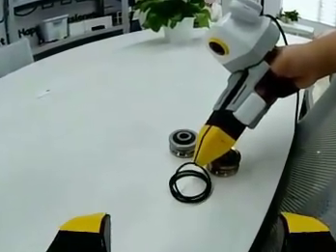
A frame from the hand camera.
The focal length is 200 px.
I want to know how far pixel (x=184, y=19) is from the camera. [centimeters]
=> Approximately 84.7 centimeters.
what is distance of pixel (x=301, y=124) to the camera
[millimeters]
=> Somewhere near 320 millimeters.
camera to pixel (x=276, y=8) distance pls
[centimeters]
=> Approximately 430.0 centimeters.
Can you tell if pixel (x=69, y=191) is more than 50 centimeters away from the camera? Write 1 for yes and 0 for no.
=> 0
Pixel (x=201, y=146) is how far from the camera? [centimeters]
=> Roughly 22.2 centimeters.
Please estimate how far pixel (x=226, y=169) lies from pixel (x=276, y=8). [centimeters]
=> About 592.6 centimeters, straight-line.
